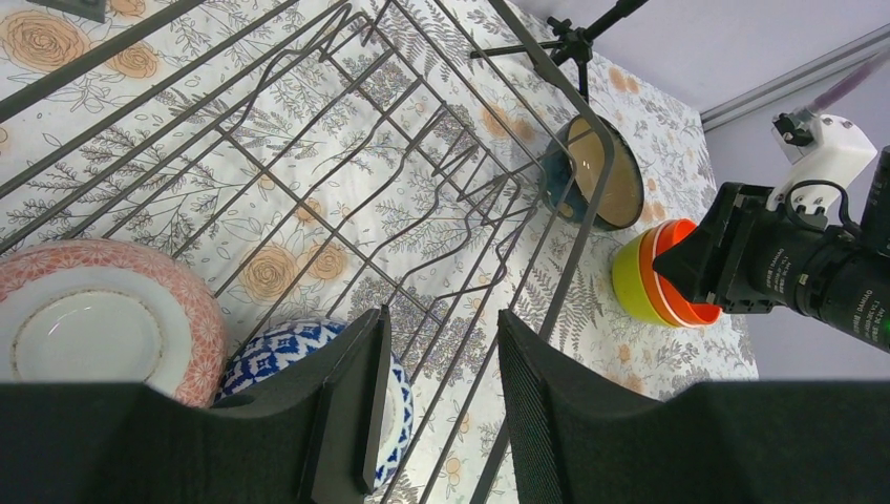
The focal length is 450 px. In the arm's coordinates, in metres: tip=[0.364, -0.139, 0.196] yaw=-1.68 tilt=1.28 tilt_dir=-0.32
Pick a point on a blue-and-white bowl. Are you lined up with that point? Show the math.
Blue-and-white bowl: at (295, 338)
Where the gripper would land, going straight down: (278, 363)
Gap right in the image ≈ -0.008 m (measured parallel to the ground, though from here the point appears right of the landing spot)
Gap up in the image ≈ 0.007 m
Image right, in the arm's axes = (cos(yaw), sin(yaw)) = (cos(-1.68), sin(-1.68)) = (-0.109, -0.994)
Image up, in the arm's axes = (-sin(yaw), cos(yaw)) = (0.994, -0.109)
Move = gap right × image right + gap up × image up = -0.008 × (-0.109, -0.994) + 0.007 × (0.994, -0.109) = (0.008, 0.007) m
Target = tip + move = (0.364, -0.139) + (0.008, 0.007) = (0.372, -0.132) m
Distance to move = √(0.008² + 0.007²) = 0.011 m
Lined up (within 0.02 m)? 0.011 < 0.02, so yes
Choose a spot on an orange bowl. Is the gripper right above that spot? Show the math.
Orange bowl: at (699, 314)
Where the gripper would land, going straight down: (278, 363)
Gap right in the image ≈ 0.390 m
Gap up in the image ≈ 0.066 m
Image right, in the arm's axes = (cos(yaw), sin(yaw)) = (cos(-1.68), sin(-1.68)) = (-0.109, -0.994)
Image up, in the arm's axes = (-sin(yaw), cos(yaw)) = (0.994, -0.109)
Move = gap right × image right + gap up × image up = 0.390 × (-0.109, -0.994) + 0.066 × (0.994, -0.109) = (0.023, -0.395) m
Target = tip + move = (0.364, -0.139) + (0.023, -0.395) = (0.387, -0.534) m
Distance to move = √(0.023² + (-0.395)²) = 0.396 m
Lined up (within 0.02 m)? 0.396 ≥ 0.02, so no
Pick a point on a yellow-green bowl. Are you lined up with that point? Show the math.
Yellow-green bowl: at (629, 286)
Where the gripper would land, going straight down: (278, 363)
Gap right in the image ≈ 0.352 m
Gap up in the image ≈ 0.102 m
Image right, in the arm's axes = (cos(yaw), sin(yaw)) = (cos(-1.68), sin(-1.68)) = (-0.109, -0.994)
Image up, in the arm's axes = (-sin(yaw), cos(yaw)) = (0.994, -0.109)
Move = gap right × image right + gap up × image up = 0.352 × (-0.109, -0.994) + 0.102 × (0.994, -0.109) = (0.063, -0.361) m
Target = tip + move = (0.364, -0.139) + (0.063, -0.361) = (0.427, -0.500) m
Distance to move = √(0.063² + (-0.361)²) = 0.366 m
Lined up (within 0.02 m)? 0.366 ≥ 0.02, so no
